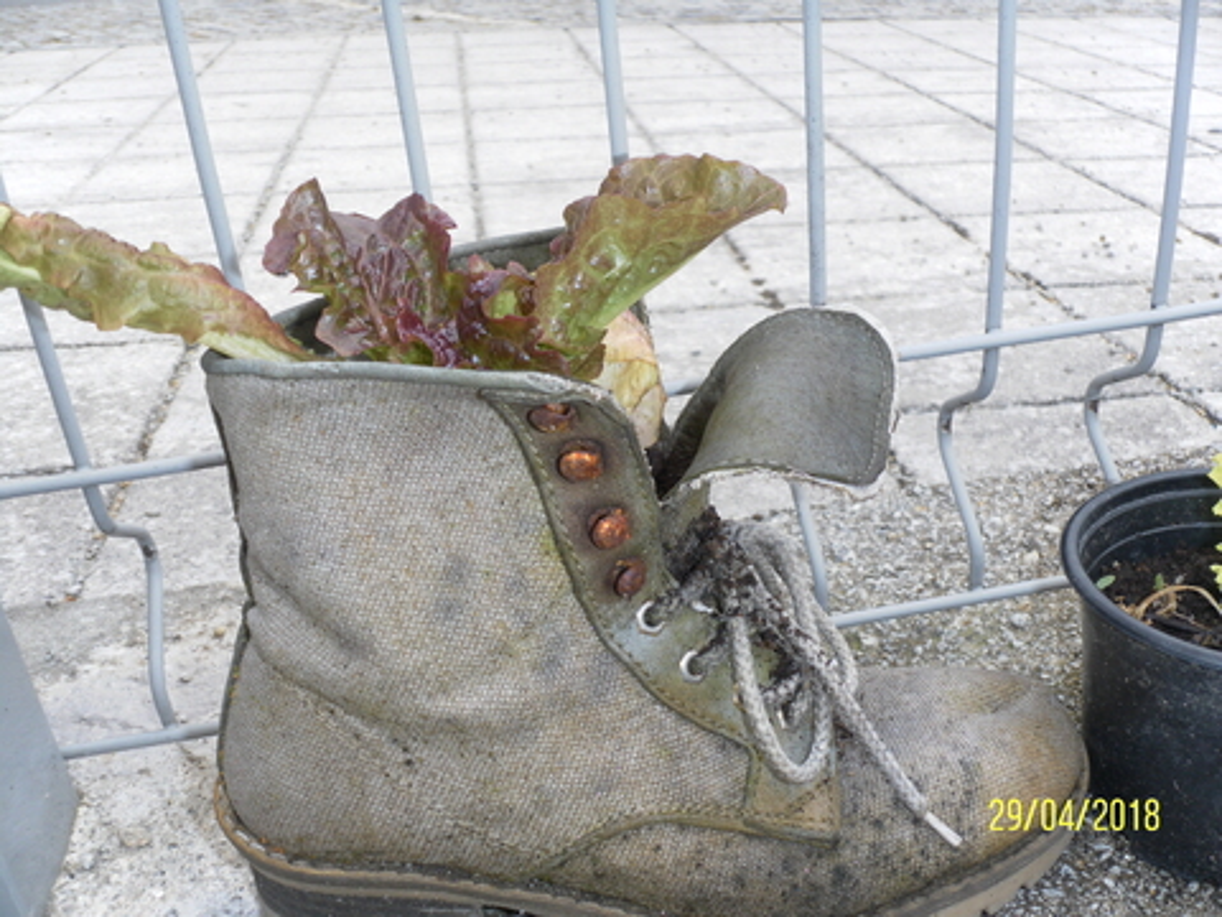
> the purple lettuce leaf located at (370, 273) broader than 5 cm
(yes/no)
Yes
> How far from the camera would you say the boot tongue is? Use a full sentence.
Seen from the camera, the boot tongue lies at a depth of 61.0 cm.
